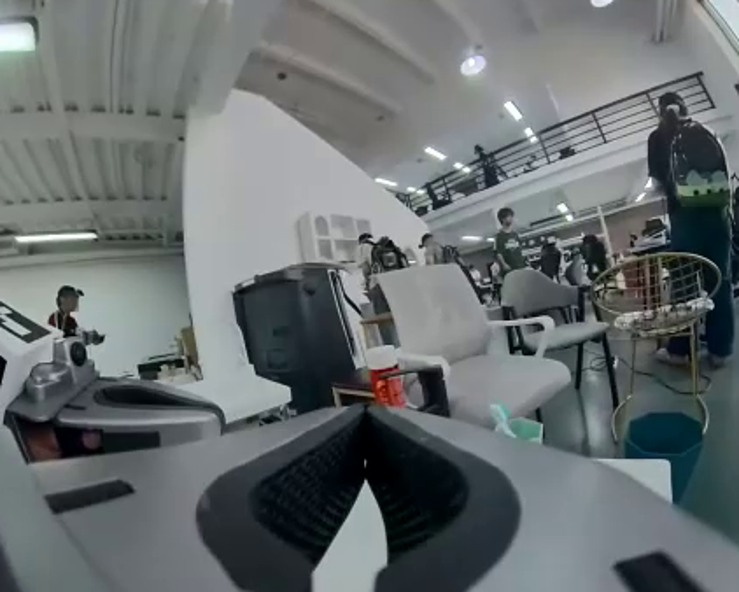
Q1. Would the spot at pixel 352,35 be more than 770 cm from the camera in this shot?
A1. No

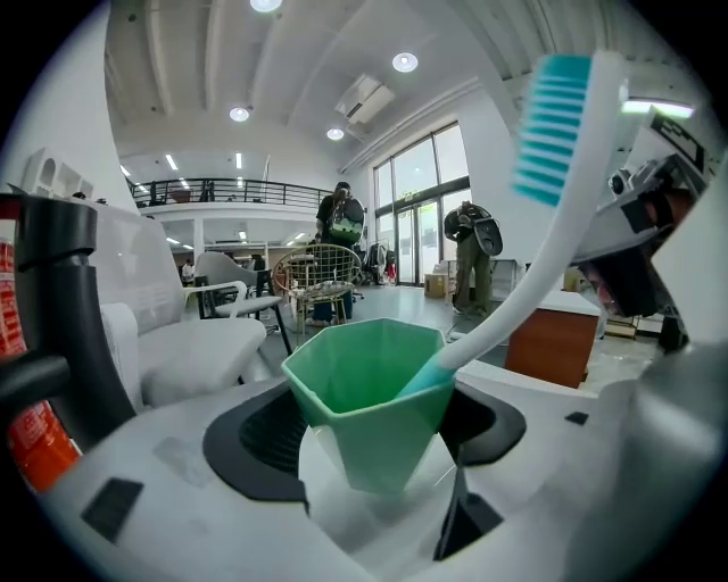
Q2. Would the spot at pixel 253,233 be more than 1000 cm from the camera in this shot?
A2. No

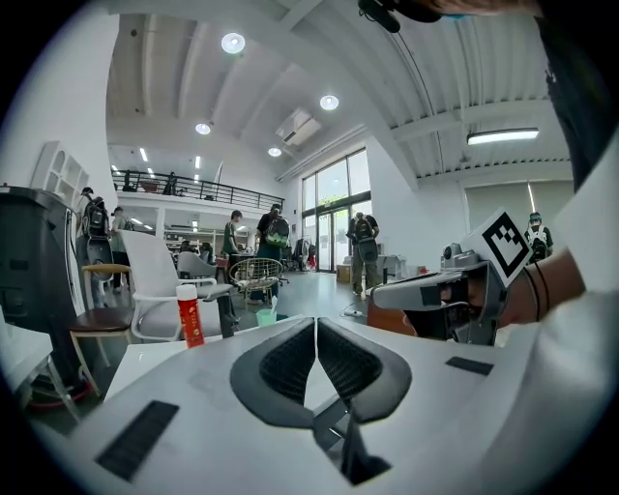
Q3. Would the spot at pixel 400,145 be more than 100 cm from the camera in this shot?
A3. Yes

